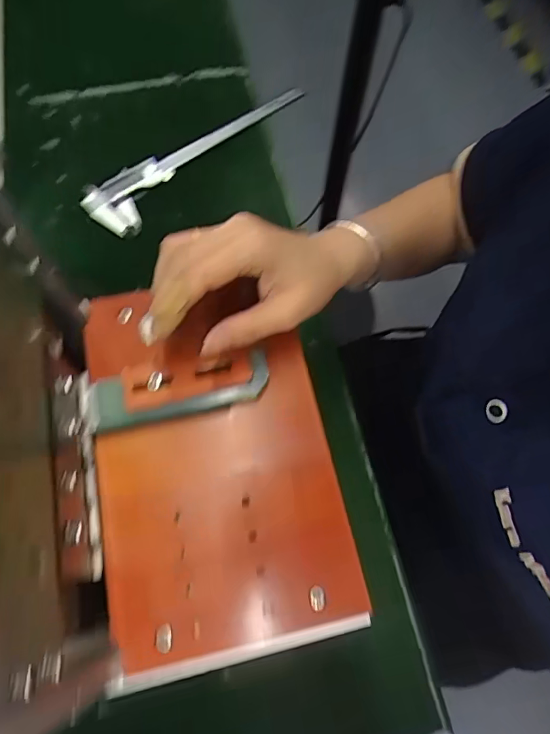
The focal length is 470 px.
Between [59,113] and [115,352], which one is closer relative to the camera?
[115,352]

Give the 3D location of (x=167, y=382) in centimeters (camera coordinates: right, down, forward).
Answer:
(-6.7, 1.0, 29.3)

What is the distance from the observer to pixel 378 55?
2.000ft

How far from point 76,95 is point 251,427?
1.596ft

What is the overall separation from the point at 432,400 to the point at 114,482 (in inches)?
8.05

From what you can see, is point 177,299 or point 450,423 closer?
point 177,299

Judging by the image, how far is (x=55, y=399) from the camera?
0.261 metres

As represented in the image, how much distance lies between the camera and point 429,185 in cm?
42.6

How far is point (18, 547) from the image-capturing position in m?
0.184

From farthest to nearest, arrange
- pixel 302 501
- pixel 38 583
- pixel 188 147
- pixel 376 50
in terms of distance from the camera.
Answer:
pixel 376 50
pixel 188 147
pixel 302 501
pixel 38 583

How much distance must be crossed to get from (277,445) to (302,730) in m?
0.228

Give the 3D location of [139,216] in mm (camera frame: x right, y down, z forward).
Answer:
(-139, -154, 482)

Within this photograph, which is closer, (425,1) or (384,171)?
(425,1)

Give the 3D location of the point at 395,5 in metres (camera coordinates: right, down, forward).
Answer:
(0.143, -0.431, 0.562)

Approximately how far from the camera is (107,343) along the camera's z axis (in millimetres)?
319

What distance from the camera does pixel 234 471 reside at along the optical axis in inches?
11.45

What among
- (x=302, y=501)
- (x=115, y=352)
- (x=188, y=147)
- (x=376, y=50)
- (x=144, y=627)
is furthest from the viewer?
(x=376, y=50)

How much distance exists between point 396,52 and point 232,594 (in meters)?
0.654

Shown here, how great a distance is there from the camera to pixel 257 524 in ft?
0.916

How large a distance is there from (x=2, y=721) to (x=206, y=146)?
51.5 centimetres

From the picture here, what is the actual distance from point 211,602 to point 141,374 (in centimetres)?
13.9

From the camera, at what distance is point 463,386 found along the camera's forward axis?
0.949 feet

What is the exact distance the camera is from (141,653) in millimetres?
245
